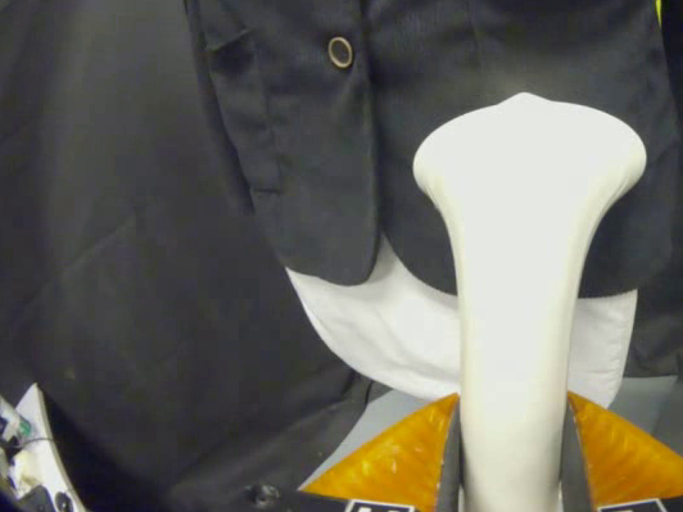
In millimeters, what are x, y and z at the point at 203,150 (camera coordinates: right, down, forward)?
(-357, -268, 932)

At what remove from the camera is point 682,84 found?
159 mm

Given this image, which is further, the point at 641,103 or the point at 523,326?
the point at 641,103

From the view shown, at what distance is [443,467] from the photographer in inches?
3.79

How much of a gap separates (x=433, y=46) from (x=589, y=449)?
0.22 metres

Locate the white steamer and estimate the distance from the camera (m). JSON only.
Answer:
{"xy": [518, 303], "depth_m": 0.117}

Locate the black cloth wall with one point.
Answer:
[95,189]

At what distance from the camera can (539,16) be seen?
154mm

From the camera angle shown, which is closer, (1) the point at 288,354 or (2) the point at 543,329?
(2) the point at 543,329

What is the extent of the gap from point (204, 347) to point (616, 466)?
1155 millimetres

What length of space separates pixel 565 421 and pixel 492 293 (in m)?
0.05

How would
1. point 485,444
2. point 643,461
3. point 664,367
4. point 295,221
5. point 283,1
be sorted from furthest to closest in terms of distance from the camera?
point 664,367
point 295,221
point 283,1
point 485,444
point 643,461

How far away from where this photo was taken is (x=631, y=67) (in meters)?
0.15

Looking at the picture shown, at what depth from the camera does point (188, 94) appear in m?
0.86

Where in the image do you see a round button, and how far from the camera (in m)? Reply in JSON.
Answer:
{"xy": [339, 51], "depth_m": 0.230}

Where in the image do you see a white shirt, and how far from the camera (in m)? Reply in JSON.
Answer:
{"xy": [403, 331], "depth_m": 0.341}

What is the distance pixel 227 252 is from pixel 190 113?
40.1 centimetres

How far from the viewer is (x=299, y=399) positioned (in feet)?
4.51

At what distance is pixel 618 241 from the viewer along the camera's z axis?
0.19m

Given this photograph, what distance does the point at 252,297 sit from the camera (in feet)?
3.77

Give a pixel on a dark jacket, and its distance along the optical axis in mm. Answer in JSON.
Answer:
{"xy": [466, 23], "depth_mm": 175}

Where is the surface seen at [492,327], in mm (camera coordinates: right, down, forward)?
(45, 26, 119)
